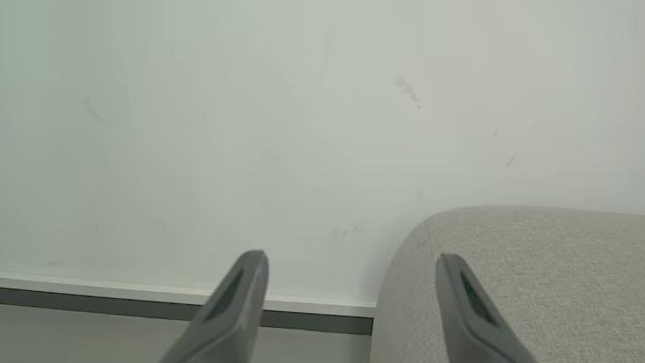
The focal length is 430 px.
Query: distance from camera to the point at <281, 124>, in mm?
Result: 605 mm
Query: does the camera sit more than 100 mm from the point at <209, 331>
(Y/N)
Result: N
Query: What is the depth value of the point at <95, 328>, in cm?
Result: 73.7 cm
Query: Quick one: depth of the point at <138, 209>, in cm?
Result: 68.1 cm
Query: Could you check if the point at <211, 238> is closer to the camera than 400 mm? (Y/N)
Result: N
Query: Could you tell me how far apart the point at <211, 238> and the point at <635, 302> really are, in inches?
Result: 22.6 in
